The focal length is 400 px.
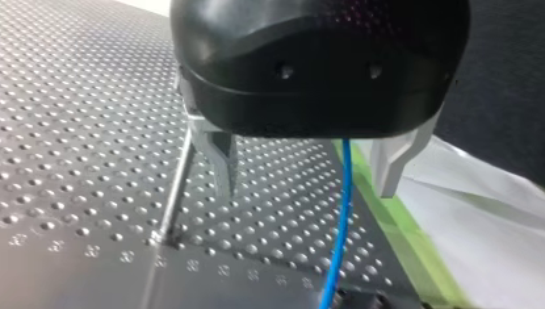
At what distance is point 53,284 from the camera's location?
0.209 m

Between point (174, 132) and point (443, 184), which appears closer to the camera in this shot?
point (174, 132)

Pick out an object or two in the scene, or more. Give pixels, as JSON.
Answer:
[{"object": "blue cable", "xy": [343, 218]}]

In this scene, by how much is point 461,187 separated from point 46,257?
1.674 feet

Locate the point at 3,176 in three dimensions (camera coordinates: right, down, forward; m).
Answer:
(-0.180, 0.015, 0.268)

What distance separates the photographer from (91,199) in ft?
0.904

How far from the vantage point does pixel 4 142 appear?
0.975ft

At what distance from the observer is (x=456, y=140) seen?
80.2 centimetres

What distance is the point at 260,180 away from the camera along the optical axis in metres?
0.374

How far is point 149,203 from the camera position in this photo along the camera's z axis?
11.49 inches

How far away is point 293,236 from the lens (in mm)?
316

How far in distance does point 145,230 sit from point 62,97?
19.8 centimetres

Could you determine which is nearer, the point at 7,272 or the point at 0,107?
the point at 7,272

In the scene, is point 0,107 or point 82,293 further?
point 0,107

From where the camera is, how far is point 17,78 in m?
0.388

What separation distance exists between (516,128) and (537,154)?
2.31 inches

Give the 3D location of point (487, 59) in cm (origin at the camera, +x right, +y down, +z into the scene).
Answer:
(40.5, -17.8, 75.5)

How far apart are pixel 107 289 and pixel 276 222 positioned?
0.467 feet
